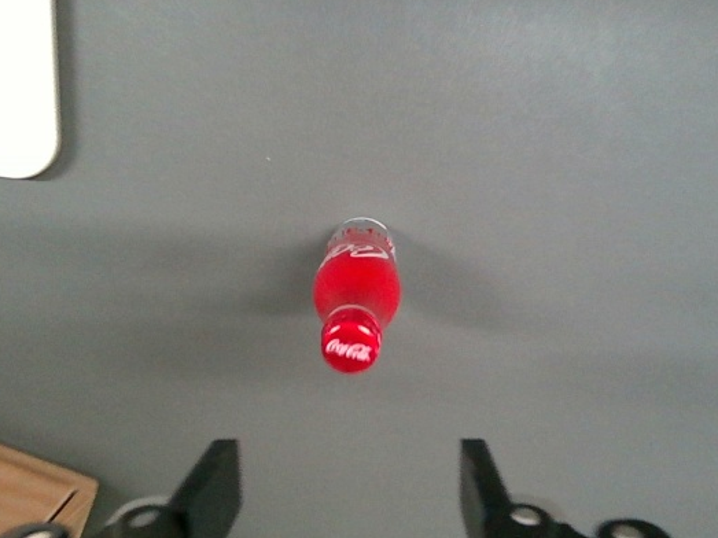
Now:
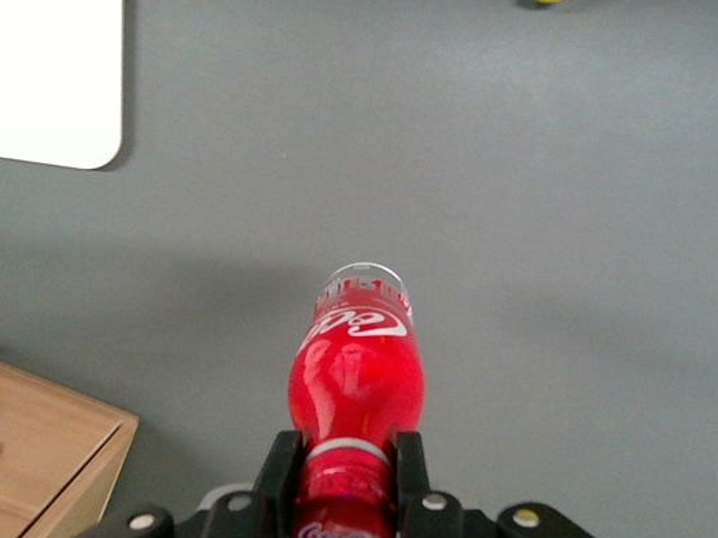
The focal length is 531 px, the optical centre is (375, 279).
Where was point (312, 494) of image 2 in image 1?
moved
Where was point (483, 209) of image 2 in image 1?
[525, 222]
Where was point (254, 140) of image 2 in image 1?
[230, 138]
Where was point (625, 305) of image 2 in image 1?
[701, 340]
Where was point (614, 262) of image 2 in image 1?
[689, 287]
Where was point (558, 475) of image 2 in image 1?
out of view
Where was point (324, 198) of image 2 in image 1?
[322, 211]
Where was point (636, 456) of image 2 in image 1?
[709, 520]
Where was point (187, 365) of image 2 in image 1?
[155, 419]
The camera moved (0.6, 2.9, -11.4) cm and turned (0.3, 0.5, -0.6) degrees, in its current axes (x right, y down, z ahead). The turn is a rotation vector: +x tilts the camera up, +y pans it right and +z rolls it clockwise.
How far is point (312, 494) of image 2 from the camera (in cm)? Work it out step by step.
In image 1: it moved, so can't triangulate
Estimated depth ≈ 12.5 cm
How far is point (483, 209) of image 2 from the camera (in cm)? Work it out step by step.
In image 1: (525, 222)
Lens distortion: small
Corrected for the turn = (525, 222) rotated by (-0.3, -0.5, 0.6) degrees = (521, 226)
Disparity in x = 521 - 483 = 38 px
Pixels from centre = 521 - 375 = 146 px
Depth = (focal length · move right - pixels from centre · move ahead) / disparity = (531 · 0.6 - 146 · (-11.4)) / 38 = (318.6 - (-1664.4)) / 38 = 1983 / 38 = 52.2 cm
